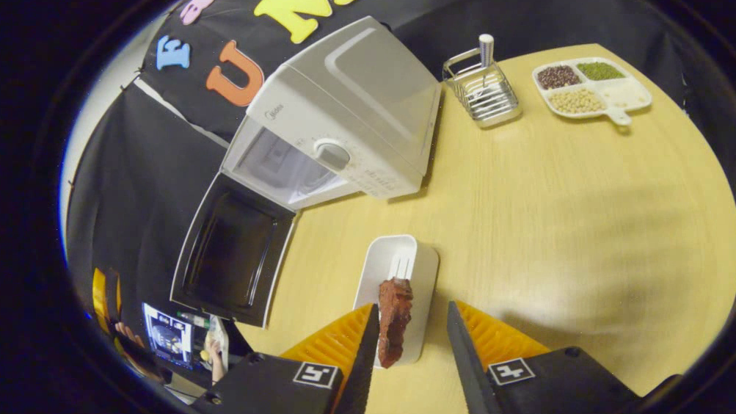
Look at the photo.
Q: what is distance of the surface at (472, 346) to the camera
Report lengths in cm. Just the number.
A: 8.1
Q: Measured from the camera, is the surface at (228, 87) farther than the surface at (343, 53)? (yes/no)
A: Yes
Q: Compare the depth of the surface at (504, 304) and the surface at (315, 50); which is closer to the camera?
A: surface at (504, 304)
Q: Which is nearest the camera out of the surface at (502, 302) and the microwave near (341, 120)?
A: surface at (502, 302)
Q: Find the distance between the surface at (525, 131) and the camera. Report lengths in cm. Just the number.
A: 23.2
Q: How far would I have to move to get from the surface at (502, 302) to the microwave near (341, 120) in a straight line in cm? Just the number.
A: 25.1
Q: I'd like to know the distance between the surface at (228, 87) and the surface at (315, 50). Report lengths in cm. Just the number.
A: 75.4
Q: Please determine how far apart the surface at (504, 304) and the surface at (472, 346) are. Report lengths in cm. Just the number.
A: 11.4
